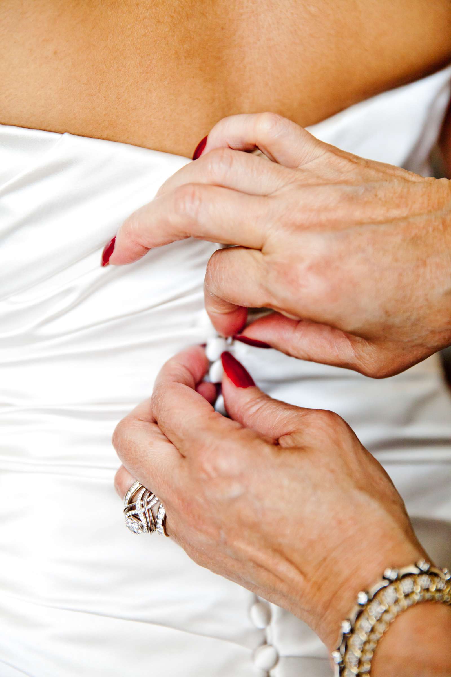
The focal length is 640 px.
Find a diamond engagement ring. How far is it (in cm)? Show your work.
Location: (143, 511)
Opposite edges: (130, 487), (161, 535)
Span in pixels = sqrt((161 - 130)^2 + (535 - 487)^2) = 57 px
Physical span: about 1.8 cm
Distance = focal length * physical span / span in pixels = 640 * 1.8 / 57 = 20.2 cm
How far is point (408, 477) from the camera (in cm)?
23.6
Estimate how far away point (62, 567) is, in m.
0.21
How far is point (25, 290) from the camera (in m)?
0.23
